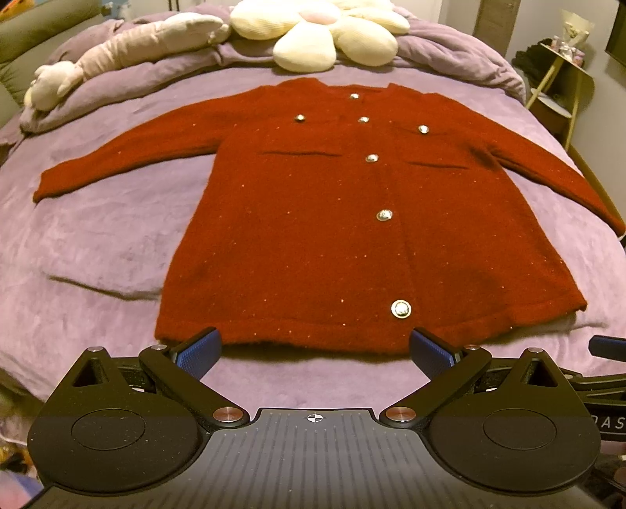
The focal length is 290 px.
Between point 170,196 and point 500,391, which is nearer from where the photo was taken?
point 500,391

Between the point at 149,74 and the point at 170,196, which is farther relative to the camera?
the point at 149,74

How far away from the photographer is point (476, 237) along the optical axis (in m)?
0.308

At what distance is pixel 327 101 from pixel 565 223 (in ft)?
1.557

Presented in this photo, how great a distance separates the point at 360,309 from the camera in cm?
25.7

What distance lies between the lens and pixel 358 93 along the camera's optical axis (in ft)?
1.703

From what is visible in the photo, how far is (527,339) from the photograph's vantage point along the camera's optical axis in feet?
0.841

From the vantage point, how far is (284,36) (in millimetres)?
609

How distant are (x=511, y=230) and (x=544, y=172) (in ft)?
0.747

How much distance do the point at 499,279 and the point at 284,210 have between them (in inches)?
9.87

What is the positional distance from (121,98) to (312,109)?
0.547 m

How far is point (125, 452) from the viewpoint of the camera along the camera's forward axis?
41 mm

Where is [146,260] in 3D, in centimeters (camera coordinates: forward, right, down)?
(29.7, -19.1, 0.2)

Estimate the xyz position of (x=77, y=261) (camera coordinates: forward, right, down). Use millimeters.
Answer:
(285, -302, 4)

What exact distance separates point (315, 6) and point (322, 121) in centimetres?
56.2

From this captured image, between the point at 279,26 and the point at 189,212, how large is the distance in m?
0.619

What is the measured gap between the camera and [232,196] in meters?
0.331

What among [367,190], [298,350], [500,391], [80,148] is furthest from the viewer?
[80,148]

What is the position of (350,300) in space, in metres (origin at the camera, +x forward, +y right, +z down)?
(0.261, 0.033, 0.037)

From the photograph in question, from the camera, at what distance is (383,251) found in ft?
0.947

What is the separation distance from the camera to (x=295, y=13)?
622 mm

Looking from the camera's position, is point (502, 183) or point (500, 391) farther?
point (502, 183)

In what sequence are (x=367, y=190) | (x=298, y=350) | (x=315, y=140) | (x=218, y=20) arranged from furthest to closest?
1. (x=218, y=20)
2. (x=315, y=140)
3. (x=367, y=190)
4. (x=298, y=350)
